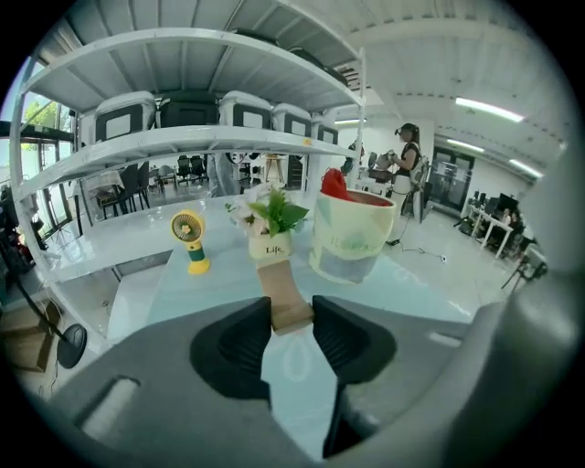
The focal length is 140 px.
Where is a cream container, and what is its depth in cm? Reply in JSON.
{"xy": [352, 247], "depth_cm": 25.2}
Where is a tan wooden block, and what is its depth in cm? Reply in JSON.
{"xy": [285, 294], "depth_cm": 10.4}
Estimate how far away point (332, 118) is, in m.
1.14
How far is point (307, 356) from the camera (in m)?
0.16
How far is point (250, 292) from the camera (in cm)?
26.6
